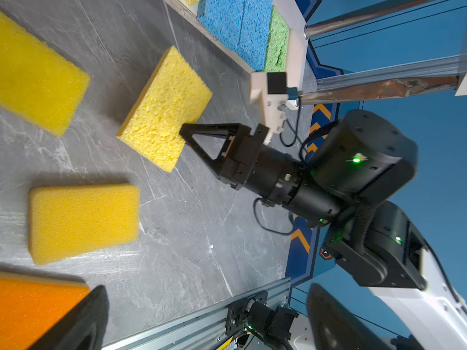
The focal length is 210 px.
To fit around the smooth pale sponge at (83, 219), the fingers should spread 7.0 centimeters.
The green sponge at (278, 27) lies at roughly 39.2 centimeters from the camera.
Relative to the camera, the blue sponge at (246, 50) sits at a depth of 33.3 centimeters.
